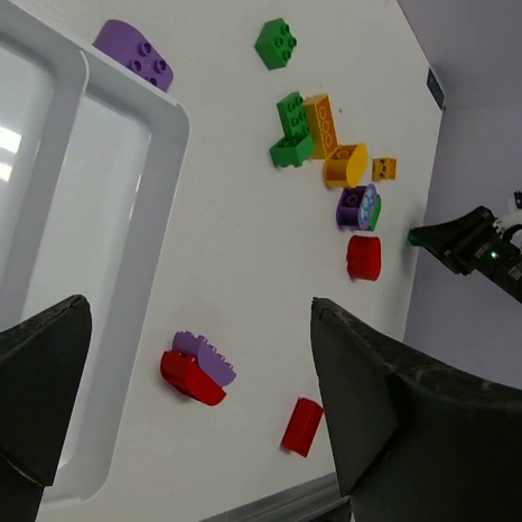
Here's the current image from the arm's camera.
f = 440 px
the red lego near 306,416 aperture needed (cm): 3.7
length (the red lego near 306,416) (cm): 6.2
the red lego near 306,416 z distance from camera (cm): 53.7
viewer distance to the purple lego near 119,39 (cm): 29.2
